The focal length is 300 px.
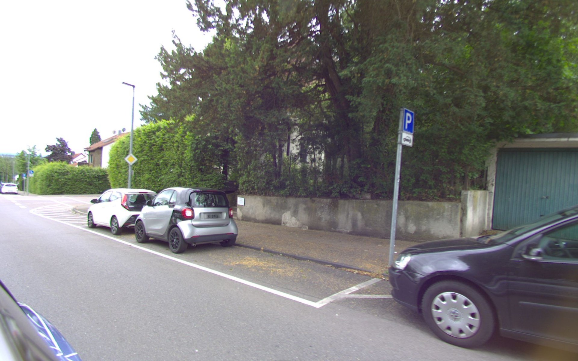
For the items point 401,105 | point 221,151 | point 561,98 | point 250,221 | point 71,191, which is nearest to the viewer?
point 401,105

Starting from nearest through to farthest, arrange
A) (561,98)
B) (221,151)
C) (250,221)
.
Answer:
(561,98) → (250,221) → (221,151)

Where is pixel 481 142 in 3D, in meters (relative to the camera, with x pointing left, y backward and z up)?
(-5.26, -8.02, 0.97)

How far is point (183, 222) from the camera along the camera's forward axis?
22.5ft

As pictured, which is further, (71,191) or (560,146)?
(71,191)

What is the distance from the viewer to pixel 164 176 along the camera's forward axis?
16217 mm

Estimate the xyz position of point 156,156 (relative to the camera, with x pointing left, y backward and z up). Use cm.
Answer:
(698, -1638, 123)

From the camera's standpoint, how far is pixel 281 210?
10.9 metres

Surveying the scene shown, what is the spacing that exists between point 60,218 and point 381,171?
1544 centimetres

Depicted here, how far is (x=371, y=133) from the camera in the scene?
27.7 ft

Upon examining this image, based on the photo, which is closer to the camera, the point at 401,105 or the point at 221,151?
the point at 401,105

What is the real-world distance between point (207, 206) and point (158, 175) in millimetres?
10567

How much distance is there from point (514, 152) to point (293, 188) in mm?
6911

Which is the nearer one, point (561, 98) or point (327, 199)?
point (561, 98)

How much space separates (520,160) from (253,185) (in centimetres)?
874

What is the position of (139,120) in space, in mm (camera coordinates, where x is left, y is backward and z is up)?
(15863, -32867, 6290)

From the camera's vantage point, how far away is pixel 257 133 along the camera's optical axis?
28.4 ft

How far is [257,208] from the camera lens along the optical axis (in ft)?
38.6

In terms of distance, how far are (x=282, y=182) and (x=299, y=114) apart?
15.1 ft

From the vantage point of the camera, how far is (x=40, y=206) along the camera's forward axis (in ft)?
74.2

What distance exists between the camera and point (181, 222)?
6930mm

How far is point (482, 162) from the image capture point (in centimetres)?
714

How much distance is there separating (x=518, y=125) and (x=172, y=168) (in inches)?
555
